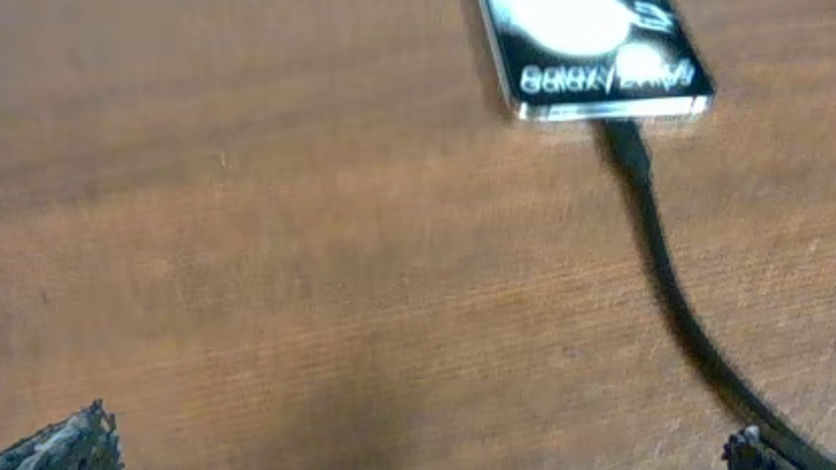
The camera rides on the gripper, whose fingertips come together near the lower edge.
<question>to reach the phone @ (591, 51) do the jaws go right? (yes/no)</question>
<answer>yes</answer>
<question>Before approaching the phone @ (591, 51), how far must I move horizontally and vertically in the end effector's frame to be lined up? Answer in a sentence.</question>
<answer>Aligning the claw with the phone @ (591, 51) in the end effector's frame takes 2.1 in right and 1.1 in up.</answer>
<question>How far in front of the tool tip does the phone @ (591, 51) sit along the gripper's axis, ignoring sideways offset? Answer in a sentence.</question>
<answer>The phone @ (591, 51) lies ahead of the gripper tips, along the gripper axis, by 6.2 in.</answer>
